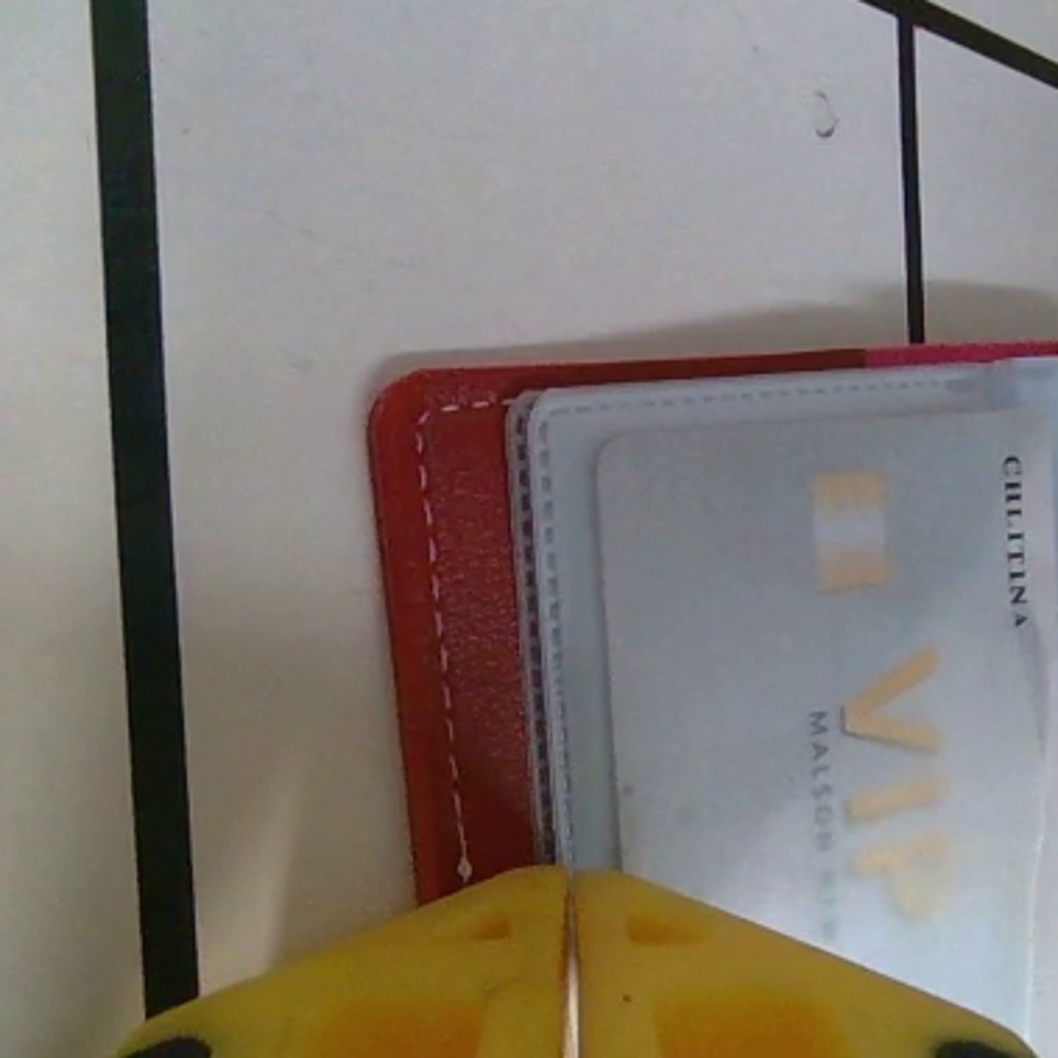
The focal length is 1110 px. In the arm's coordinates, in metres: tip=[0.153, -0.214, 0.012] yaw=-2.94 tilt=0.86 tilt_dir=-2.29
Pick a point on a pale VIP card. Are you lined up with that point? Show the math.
Pale VIP card: at (833, 685)
Spot straight below the gripper: (523, 909)
Offset right in the picture ~ 0.025 m
Offset up in the picture ~ 0.019 m
Picture right, in the arm's axes = (cos(yaw), sin(yaw)) = (cos(-2.94), sin(-2.94)) = (-0.980, -0.200)
Picture up, in the arm's axes = (-sin(yaw), cos(yaw)) = (0.200, -0.980)
Move = offset right * picture right + offset up * picture up = 0.025 * (-0.980, -0.200) + 0.019 * (0.200, -0.980) = (-0.021, -0.024) m
Goal = tip + move = (0.153, -0.214) + (-0.021, -0.024) = (0.132, -0.238) m
Length of the move = sqrt((-0.021)**2 + (-0.024)**2) = 0.032 m
Lined up (within 0.02 m)? 0.032 >= 0.02, so no
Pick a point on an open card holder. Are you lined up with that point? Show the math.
Open card holder: at (456, 657)
Spot straight below the gripper: (523, 909)
Offset right in the picture ~ -0.010 m
Offset up in the picture ~ 0.024 m
Picture right, in the arm's axes = (cos(yaw), sin(yaw)) = (cos(-2.94), sin(-2.94)) = (-0.980, -0.200)
Picture up, in the arm's axes = (-sin(yaw), cos(yaw)) = (0.200, -0.980)
Move = offset right * picture right + offset up * picture up = -0.010 * (-0.980, -0.200) + 0.024 * (0.200, -0.980) = (0.015, -0.022) m
Goal = tip + move = (0.153, -0.214) + (0.015, -0.022) = (0.168, -0.236) m
Length of the move = sqrt(0.015**2 + (-0.022)**2) = 0.027 m
Lined up (within 0.02 m)? 0.027 >= 0.02, so no
